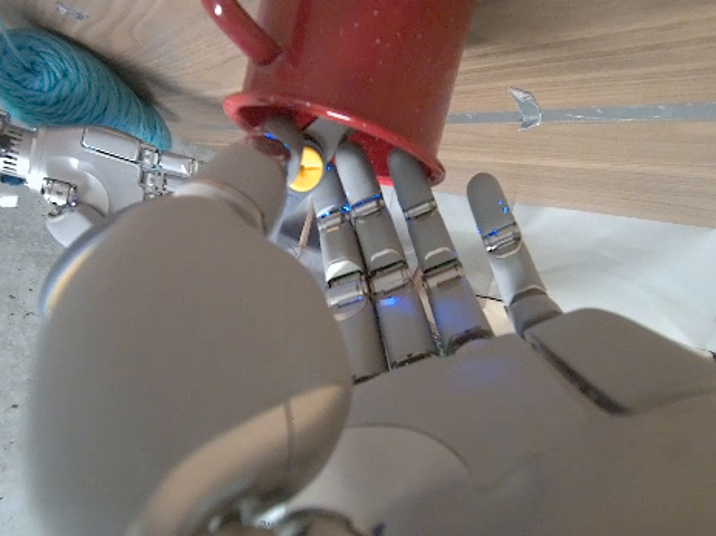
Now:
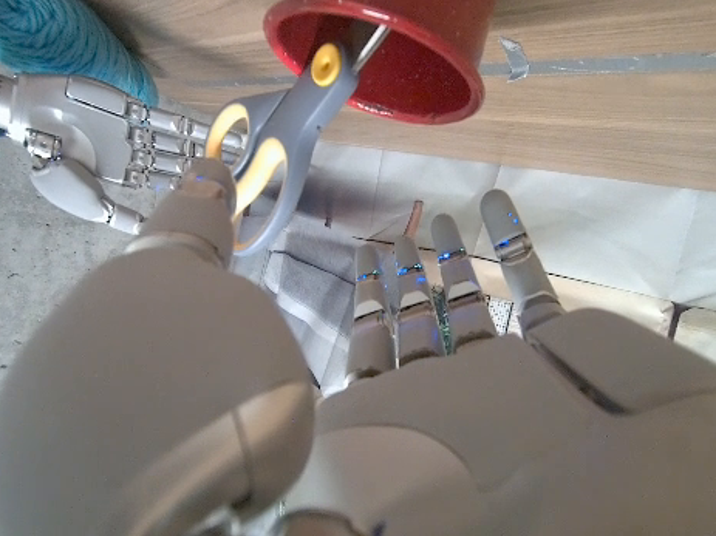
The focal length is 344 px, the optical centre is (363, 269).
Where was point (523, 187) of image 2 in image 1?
[538, 226]
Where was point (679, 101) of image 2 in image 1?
[712, 148]
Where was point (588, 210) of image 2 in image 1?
[612, 251]
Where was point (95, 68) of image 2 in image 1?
[106, 120]
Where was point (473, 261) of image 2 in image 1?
[489, 303]
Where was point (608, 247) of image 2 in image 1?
[636, 291]
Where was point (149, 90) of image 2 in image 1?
[161, 135]
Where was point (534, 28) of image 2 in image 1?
[547, 79]
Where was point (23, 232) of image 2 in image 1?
[40, 272]
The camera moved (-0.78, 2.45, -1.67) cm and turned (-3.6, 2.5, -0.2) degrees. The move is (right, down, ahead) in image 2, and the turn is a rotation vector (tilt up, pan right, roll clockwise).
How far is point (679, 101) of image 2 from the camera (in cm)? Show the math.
Same point in image 1: (712, 148)
Lens distortion: small, but non-square pixels can throw off triangulation
Depth ≈ 24.7 cm
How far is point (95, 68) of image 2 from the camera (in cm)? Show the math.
Same point in image 1: (106, 120)
Lens distortion: small, but non-square pixels can throw off triangulation
Depth ≈ 36.5 cm
